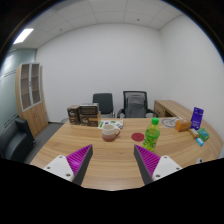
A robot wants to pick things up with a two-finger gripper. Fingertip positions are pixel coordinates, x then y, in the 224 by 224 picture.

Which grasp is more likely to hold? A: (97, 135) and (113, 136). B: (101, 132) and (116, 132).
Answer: B

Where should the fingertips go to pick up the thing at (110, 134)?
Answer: [[101, 132], [116, 131]]

